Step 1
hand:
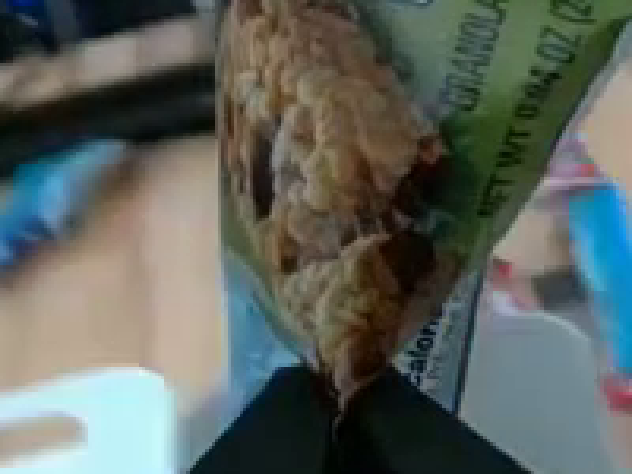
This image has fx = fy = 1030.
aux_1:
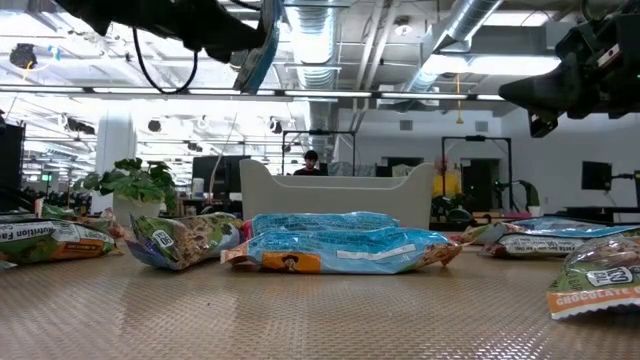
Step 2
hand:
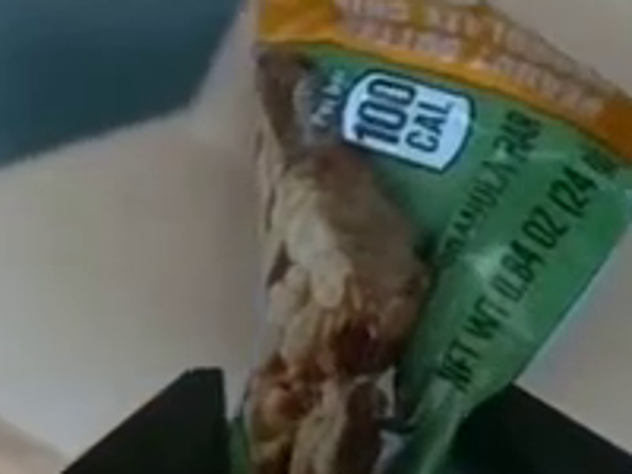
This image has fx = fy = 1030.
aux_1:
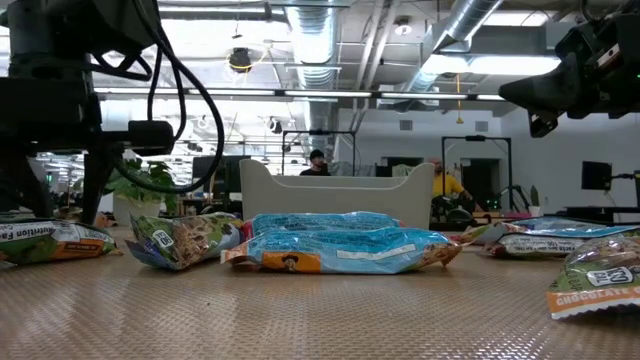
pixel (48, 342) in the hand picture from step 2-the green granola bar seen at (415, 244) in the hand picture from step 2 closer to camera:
green granola bar seen at (415, 244) in the hand picture from step 2
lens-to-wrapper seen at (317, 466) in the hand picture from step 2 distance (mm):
93
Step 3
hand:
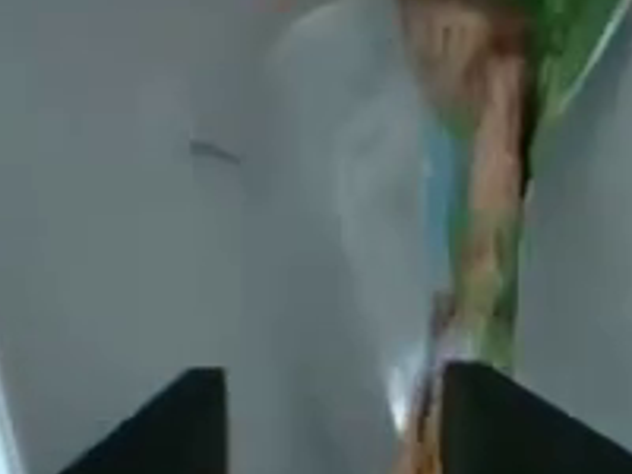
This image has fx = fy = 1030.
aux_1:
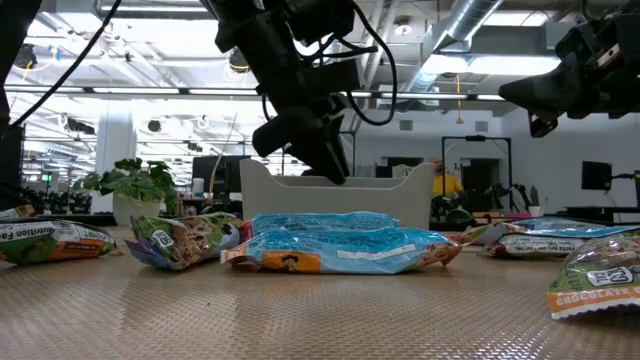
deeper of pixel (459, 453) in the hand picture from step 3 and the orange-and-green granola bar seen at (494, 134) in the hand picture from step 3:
orange-and-green granola bar seen at (494, 134) in the hand picture from step 3
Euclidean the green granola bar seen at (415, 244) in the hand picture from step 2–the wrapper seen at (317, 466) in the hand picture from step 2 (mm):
22
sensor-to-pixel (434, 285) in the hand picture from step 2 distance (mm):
94
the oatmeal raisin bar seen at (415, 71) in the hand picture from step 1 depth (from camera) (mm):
98
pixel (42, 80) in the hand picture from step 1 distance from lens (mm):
762
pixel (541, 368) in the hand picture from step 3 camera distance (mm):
171
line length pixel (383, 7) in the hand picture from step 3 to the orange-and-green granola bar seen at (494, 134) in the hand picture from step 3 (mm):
34
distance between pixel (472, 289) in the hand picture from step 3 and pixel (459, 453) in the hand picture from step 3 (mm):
75
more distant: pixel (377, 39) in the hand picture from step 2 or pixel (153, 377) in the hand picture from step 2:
pixel (153, 377) in the hand picture from step 2
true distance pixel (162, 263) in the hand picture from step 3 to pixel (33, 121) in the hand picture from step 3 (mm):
34
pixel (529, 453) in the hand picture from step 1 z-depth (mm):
371
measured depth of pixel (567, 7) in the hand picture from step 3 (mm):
167
